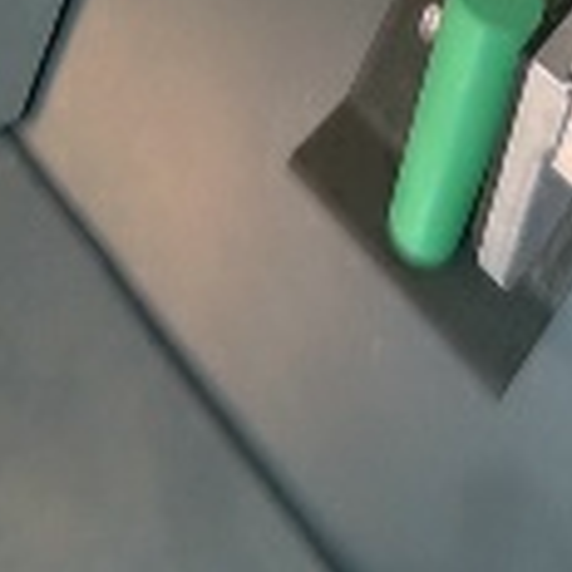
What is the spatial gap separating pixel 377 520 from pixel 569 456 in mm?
97

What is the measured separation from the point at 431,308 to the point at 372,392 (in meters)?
0.069

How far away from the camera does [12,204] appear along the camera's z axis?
0.460 m

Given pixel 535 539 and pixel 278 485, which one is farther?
pixel 278 485

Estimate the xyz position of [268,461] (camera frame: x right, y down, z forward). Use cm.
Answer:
(-0.9, 6.8, 41.4)

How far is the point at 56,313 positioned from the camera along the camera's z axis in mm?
436

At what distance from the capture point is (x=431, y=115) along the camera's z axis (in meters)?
0.282

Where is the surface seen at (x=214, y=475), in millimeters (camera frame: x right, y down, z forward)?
(-37, 73, 407)

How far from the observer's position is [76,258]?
1.469 ft

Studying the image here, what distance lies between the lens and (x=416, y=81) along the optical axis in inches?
13.52

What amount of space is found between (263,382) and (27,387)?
0.129 metres

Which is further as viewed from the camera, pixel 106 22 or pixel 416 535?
pixel 106 22

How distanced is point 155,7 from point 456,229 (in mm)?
200

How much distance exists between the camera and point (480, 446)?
357mm

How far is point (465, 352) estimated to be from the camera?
31.7 centimetres

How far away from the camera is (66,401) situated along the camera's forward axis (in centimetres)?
41.9

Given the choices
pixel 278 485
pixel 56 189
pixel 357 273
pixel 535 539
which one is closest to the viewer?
pixel 535 539

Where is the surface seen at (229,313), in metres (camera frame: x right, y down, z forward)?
(-0.030, 0.010, 0.416)

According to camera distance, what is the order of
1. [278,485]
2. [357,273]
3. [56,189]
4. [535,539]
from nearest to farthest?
[535,539]
[357,273]
[278,485]
[56,189]

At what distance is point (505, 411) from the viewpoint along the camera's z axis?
0.350m

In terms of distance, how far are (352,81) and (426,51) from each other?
4.1 cm
